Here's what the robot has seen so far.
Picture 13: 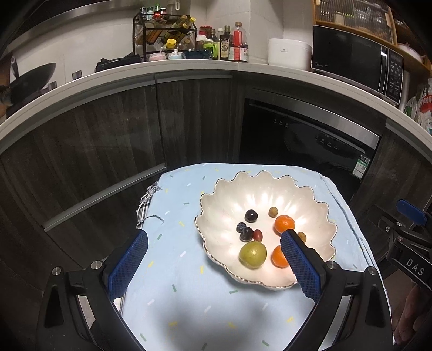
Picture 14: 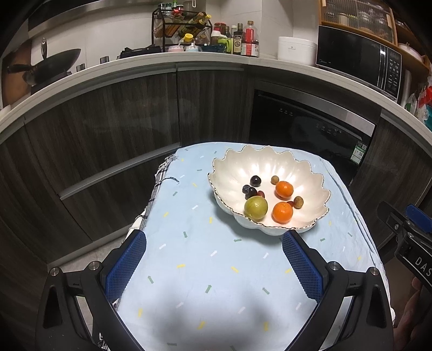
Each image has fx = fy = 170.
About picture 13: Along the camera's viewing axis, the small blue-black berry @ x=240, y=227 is 32.8 cm out.
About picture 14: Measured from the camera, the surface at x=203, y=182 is 42.8 cm away.
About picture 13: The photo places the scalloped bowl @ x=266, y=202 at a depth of 38.8 cm.
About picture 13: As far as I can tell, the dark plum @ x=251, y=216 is 34.4 cm from the camera.
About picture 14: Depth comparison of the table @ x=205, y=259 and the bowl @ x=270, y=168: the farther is the bowl.
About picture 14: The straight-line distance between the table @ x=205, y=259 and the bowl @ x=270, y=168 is 30.4 cm.
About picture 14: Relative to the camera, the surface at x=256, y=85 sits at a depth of 68.5 cm.
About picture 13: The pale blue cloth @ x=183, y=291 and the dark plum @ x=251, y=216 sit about 20.5 cm from each other.
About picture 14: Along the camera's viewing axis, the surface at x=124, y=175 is 60.8 cm out.
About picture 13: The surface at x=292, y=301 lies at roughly 21.3 cm from the camera.
